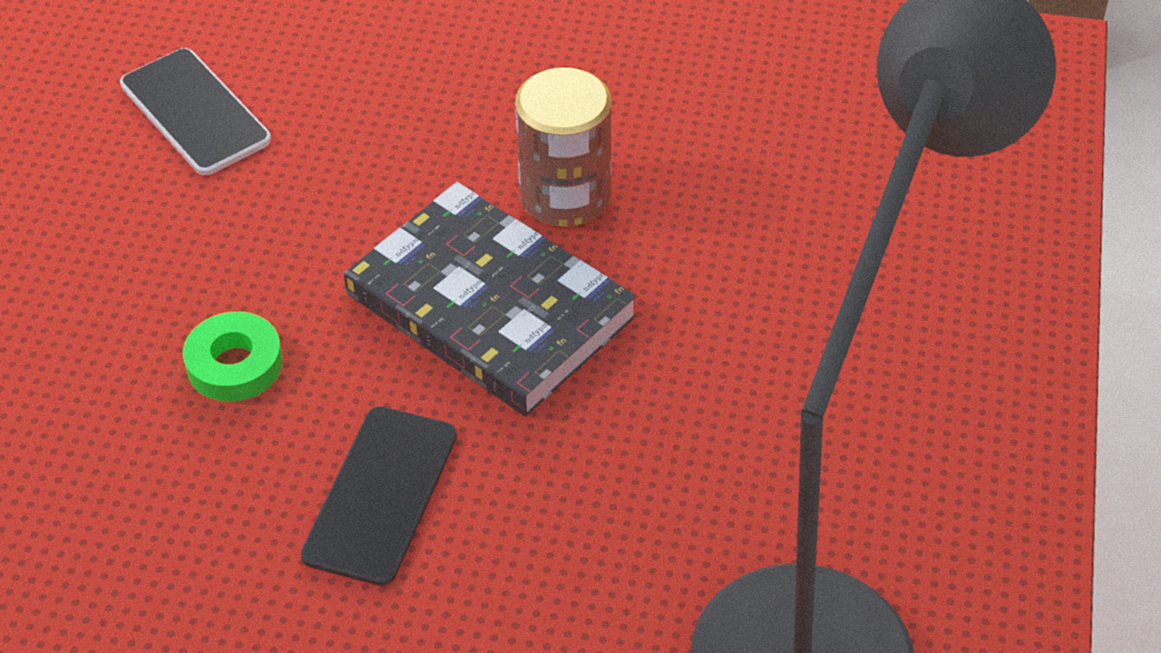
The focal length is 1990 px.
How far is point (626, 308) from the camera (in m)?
1.51
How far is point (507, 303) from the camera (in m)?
1.51
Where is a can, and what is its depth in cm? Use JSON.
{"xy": [564, 146], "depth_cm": 151.7}
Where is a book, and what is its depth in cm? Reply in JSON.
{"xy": [491, 297], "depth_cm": 151.0}
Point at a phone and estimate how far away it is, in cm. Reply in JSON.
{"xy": [379, 496], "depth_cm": 141.2}
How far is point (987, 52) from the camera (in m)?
1.07
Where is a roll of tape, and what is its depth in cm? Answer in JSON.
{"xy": [238, 375], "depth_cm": 147.1}
